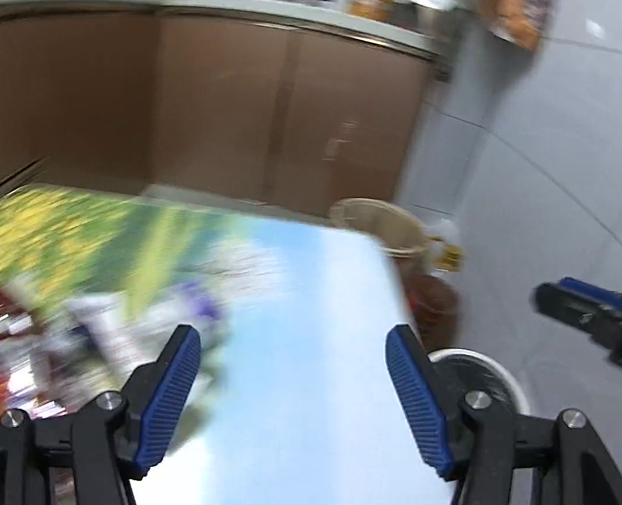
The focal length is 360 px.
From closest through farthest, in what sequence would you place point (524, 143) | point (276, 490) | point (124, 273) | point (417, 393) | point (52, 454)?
point (52, 454)
point (417, 393)
point (276, 490)
point (124, 273)
point (524, 143)

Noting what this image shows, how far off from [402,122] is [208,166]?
2.245 feet

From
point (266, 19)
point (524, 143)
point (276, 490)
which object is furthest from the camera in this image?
point (266, 19)

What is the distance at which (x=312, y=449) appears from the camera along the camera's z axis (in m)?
0.242

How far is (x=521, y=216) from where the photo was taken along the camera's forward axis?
68.9 cm

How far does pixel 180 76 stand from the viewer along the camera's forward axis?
3.319ft

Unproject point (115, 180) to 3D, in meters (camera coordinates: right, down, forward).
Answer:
(-0.595, -0.215, 0.954)

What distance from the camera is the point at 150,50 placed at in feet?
2.971

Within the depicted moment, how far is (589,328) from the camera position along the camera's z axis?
0.148 m

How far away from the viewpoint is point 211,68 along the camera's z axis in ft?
3.279

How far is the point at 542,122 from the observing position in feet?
2.053

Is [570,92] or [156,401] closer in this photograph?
[156,401]

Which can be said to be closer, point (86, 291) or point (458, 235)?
point (86, 291)

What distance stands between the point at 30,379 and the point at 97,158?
2.681ft

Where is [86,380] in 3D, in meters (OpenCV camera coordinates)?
(-0.181, 0.108, 0.235)

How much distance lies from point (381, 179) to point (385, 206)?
18.9 cm

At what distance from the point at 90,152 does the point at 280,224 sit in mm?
637

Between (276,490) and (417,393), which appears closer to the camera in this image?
(417,393)

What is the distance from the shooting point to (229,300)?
0.353 metres

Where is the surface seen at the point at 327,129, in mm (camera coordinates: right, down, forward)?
(56, -398, 1105)

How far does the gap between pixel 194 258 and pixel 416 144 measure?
0.907m

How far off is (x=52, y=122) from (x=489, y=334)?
1079 mm

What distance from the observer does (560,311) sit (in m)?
0.165
